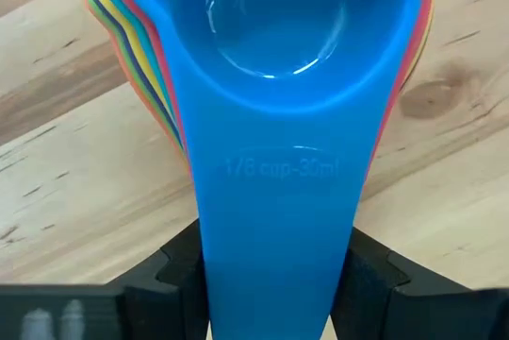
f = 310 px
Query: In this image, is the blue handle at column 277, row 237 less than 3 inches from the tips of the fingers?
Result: yes
